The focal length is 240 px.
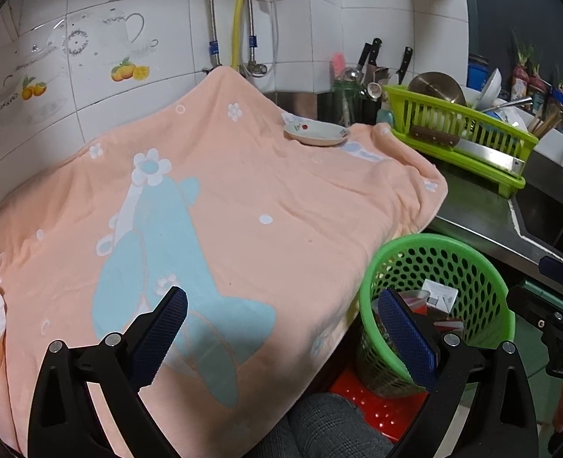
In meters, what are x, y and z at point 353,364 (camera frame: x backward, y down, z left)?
(-0.418, 0.279, -0.147)

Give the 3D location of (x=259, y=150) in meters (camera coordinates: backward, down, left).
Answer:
(-0.541, -0.186, 0.053)

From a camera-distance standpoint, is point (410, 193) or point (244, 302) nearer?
point (244, 302)

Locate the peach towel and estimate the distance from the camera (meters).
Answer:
(243, 212), 0.368 meters

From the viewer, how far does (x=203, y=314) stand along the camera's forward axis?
0.762ft

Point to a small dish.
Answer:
(316, 133)

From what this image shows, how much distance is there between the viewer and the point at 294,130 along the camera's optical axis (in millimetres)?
645

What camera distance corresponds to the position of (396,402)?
343 millimetres

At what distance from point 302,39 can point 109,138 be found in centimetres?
62.5

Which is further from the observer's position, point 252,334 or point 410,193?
point 410,193

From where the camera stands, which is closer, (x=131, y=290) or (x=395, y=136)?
(x=131, y=290)

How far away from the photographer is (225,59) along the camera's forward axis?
540 mm

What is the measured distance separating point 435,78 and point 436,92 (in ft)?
0.182

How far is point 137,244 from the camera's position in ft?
1.054

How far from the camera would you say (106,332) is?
0.201 m

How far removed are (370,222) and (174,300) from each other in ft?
0.977

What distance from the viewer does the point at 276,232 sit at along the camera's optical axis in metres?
0.327

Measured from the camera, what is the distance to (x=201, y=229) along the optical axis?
1.124 ft

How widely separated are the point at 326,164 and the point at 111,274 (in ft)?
1.454

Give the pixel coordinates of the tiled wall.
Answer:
(89, 100)
